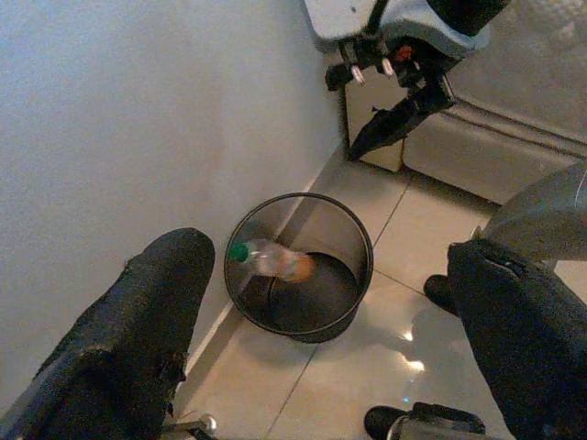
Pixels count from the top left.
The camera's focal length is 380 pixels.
(1) How far from the camera would you say the spot at (554, 313) is in cm?
Solution: 6.6 centimeters
(2) The spot at (43, 130) from the spot at (31, 69), distance in cm?
Solution: 5.1 centimeters
(3) How far is the spot at (554, 313) located from the spot at (204, 417) in cm?
Solution: 82.1 centimeters
(4) Let me know the depth of the spot at (144, 368). (in cm)
Solution: 6.6 centimeters
(5) between the spot at (204, 417) and the spot at (31, 69) which is further from camera
Solution: the spot at (204, 417)
